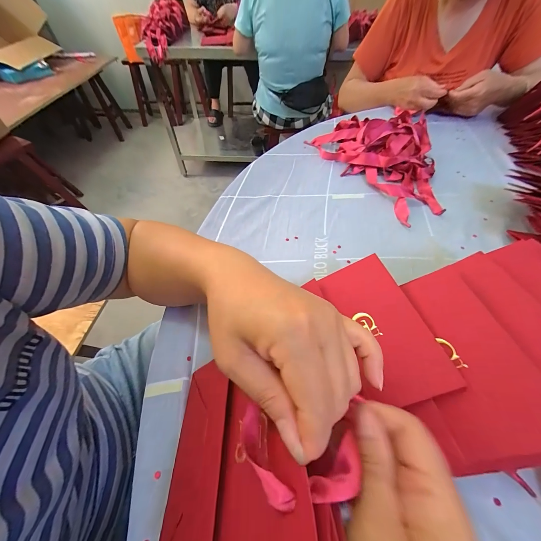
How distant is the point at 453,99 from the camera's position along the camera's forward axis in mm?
597

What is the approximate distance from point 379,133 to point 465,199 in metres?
0.204

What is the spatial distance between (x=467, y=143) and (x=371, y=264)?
53.4 cm

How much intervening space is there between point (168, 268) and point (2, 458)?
0.596 feet

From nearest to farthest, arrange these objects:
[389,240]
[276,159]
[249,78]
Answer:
[389,240] < [276,159] < [249,78]

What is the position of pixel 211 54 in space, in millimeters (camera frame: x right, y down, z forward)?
(-354, -1293, 1396)

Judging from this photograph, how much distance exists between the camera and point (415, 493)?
0.119 meters

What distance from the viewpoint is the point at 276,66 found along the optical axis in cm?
111.9

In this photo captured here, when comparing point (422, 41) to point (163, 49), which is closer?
point (422, 41)

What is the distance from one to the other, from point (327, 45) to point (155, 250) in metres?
1.330

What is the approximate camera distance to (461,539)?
0.338 feet

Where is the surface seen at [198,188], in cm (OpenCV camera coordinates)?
(-61.3, -69.8, 197.8)

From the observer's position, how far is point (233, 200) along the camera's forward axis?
42.6 cm

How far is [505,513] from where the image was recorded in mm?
186

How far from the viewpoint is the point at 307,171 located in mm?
492

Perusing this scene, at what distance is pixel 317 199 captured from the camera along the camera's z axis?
1.382ft

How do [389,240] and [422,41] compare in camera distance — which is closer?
[389,240]

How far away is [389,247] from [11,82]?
2881 millimetres

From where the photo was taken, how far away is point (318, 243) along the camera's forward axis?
356 millimetres

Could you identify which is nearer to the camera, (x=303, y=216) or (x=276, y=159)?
(x=303, y=216)

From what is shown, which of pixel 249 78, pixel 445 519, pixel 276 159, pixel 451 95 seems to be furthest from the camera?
pixel 249 78

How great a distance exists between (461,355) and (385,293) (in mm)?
77

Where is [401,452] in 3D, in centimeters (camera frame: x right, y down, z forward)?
(7.6, 10.5, 13.4)
